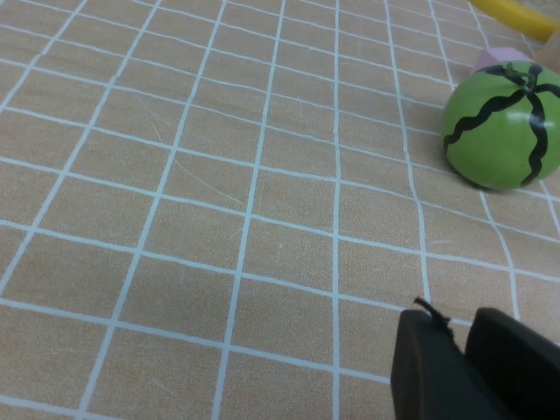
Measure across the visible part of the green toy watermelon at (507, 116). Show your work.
Physical span ≈ 7.1 cm
Opposite edges: (493, 66), (527, 183)
Apparent span = √((527 - 493)² + (183 - 66)²) = 122 px
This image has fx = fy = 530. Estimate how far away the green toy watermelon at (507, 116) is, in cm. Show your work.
Depth = focal length × physical span / apparent span = 530 × 7.1 / 122 = 30.8 cm
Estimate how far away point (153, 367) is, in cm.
20.6
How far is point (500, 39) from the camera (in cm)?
51.3
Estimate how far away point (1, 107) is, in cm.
28.7
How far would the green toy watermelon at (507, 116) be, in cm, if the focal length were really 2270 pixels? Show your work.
Depth = focal length × physical span / apparent span = 2270 × 7.1 / 122 = 132.1 cm
